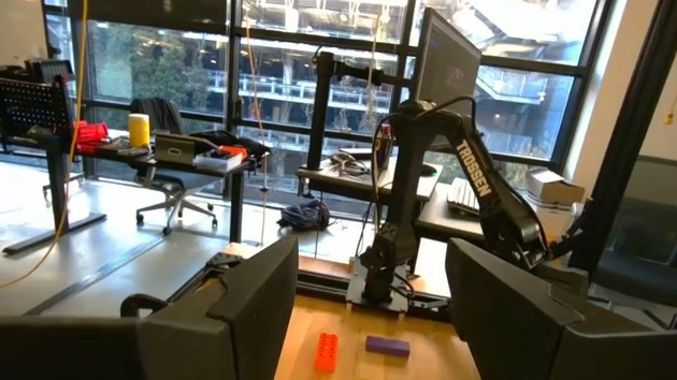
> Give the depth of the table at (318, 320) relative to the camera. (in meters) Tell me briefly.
0.66m, roughly.
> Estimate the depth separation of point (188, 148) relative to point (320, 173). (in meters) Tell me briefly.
Estimated 0.78m.
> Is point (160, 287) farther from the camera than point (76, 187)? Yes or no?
No
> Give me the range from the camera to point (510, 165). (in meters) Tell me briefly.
It's 3.31m away.
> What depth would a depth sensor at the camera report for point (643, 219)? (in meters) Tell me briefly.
Approximately 1.93m.
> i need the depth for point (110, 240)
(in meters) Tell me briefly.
I'd estimate 2.74m.
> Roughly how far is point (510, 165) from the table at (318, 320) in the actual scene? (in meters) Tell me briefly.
Approximately 3.18m.
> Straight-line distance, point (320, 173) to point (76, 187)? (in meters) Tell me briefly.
Somewhere around 3.66m.
